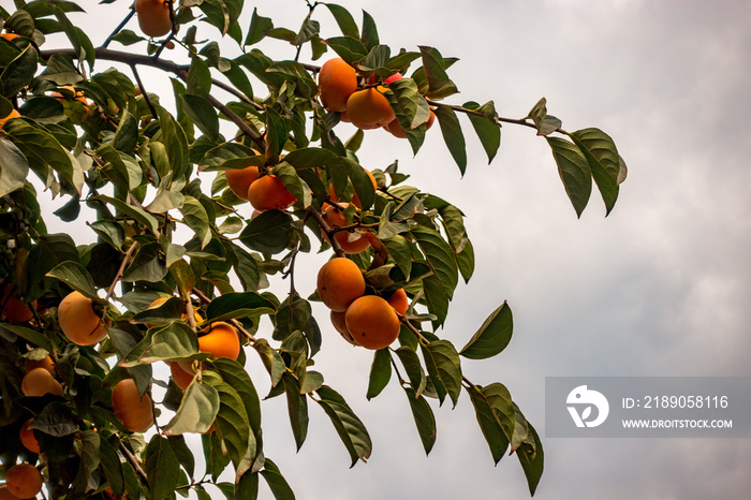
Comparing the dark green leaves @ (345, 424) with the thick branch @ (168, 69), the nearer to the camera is the dark green leaves.
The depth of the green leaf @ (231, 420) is 1.0 metres.
